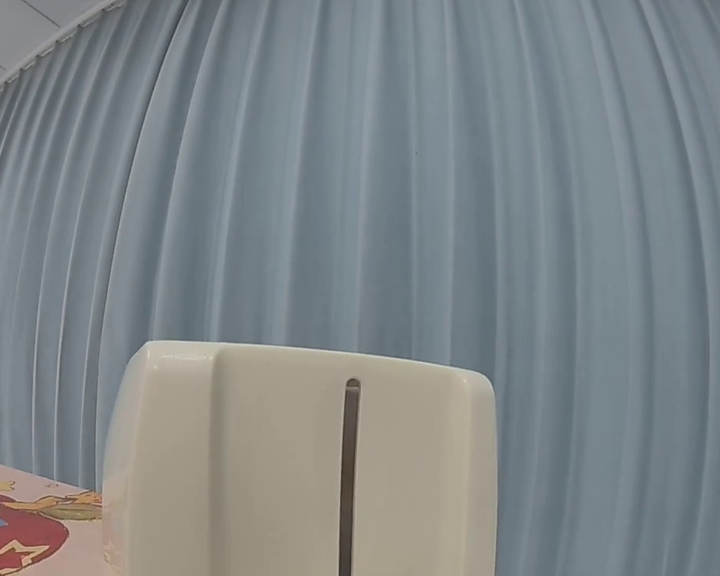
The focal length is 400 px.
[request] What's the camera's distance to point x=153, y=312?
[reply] Estimated at 45in.
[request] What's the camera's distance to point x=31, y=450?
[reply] Estimated at 46in.
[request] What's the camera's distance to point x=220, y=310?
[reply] Estimated at 42in.
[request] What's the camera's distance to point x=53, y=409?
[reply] Estimated at 46in.
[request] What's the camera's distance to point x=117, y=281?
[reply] Estimated at 46in.
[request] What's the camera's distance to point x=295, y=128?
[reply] Estimated at 45in.
